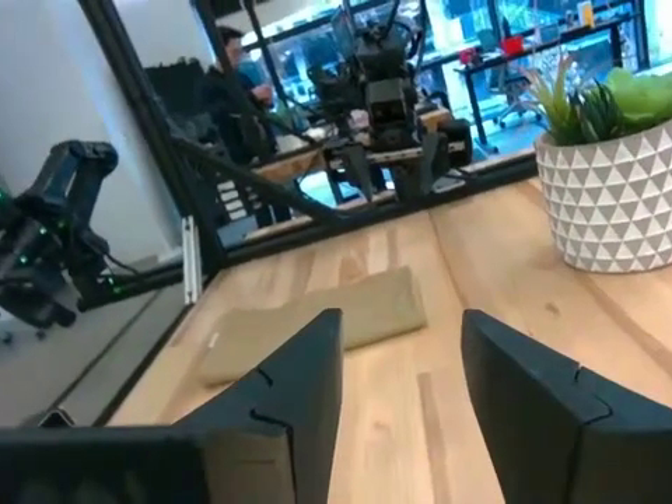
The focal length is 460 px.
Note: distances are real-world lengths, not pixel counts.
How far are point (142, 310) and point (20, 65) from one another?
4.011 metres

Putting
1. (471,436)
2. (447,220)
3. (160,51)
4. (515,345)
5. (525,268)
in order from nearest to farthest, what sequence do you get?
(515,345) < (471,436) < (525,268) < (447,220) < (160,51)

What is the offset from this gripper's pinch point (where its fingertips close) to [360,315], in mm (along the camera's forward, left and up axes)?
(387, -8, -50)

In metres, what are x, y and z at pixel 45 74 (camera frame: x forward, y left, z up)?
(3.759, 2.286, 1.399)

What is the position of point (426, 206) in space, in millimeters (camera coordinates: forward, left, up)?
(747, -151, 75)

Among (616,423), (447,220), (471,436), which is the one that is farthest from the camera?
(447,220)

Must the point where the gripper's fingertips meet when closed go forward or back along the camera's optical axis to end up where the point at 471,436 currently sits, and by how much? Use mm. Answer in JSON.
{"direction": "forward", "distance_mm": 209}

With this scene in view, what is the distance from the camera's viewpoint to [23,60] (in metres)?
3.734

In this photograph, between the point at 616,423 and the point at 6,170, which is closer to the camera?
the point at 616,423

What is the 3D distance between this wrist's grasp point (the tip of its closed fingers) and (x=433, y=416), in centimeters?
26.7

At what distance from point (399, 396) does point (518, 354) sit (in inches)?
12.44

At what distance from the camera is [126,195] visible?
12.342 ft

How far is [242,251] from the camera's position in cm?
80.6

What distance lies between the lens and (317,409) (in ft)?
0.230

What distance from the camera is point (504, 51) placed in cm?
413.9

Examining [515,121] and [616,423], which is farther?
[515,121]

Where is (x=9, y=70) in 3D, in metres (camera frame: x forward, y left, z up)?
(3.773, 2.566, 1.429)

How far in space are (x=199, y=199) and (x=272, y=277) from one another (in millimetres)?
203

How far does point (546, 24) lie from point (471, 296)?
15.004 feet

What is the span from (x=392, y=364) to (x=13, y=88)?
178.24 inches

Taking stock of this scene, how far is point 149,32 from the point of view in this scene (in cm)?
342.5

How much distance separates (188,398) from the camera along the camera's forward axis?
1.552ft

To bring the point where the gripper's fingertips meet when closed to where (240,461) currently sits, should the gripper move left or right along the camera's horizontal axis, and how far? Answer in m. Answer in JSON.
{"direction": "left", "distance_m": 0.027}

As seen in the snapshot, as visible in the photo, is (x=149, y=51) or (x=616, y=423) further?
(x=149, y=51)

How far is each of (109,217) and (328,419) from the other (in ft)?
13.660

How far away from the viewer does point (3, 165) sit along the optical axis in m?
4.089

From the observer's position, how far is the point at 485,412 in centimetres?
9.0
